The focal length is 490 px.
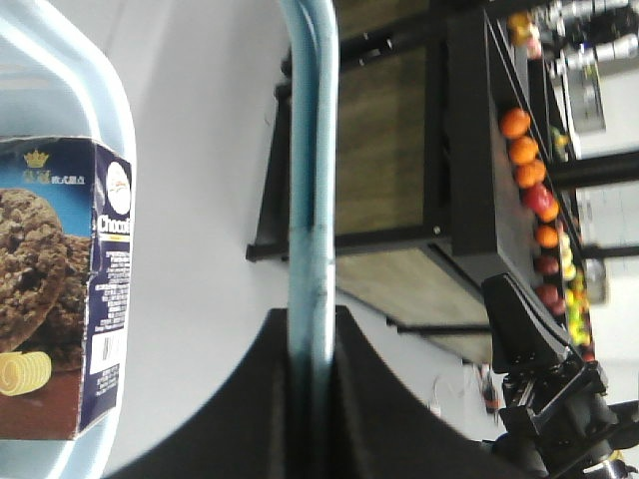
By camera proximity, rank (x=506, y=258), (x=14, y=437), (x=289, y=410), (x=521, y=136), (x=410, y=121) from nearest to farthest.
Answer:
(x=289, y=410) → (x=14, y=437) → (x=506, y=258) → (x=410, y=121) → (x=521, y=136)

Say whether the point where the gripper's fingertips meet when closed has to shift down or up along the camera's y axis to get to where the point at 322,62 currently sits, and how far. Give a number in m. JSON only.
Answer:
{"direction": "up", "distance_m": 0.062}

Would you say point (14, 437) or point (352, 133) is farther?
point (352, 133)

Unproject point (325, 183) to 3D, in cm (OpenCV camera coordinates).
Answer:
(0.4, -0.7, 9.8)

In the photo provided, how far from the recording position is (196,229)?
4.382 feet

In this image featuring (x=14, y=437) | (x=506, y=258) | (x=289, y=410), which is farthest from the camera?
(x=506, y=258)

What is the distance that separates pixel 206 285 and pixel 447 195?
2.269 ft

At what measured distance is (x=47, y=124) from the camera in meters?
0.23

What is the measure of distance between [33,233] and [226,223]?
1.20m

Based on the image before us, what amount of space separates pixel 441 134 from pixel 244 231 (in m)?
0.64

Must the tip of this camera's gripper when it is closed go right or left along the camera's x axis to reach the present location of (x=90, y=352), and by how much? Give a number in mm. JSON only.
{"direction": "left", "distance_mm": 102}

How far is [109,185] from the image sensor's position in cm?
22.8

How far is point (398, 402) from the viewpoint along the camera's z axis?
0.08 metres

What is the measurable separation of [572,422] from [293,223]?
13.88 inches

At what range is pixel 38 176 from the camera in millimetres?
219

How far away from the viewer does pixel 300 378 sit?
0.303 ft

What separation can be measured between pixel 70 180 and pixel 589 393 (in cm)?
37.3

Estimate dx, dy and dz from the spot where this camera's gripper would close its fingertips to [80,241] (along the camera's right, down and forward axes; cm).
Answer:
(-9.5, -2.0, 8.7)

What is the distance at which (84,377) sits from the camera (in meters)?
0.23

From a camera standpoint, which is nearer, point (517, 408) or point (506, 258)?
point (517, 408)

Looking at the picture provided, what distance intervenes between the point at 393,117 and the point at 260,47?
560 millimetres

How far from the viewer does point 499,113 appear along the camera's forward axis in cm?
170.3

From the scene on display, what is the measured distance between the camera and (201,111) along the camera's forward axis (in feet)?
4.67

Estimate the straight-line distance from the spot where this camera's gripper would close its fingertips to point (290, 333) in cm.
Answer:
2.5

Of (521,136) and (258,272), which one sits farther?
(521,136)

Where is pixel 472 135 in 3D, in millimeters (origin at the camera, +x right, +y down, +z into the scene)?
(429, -217, 1281)

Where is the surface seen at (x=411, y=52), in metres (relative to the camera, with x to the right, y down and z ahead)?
(0.329, -0.525, 1.556)
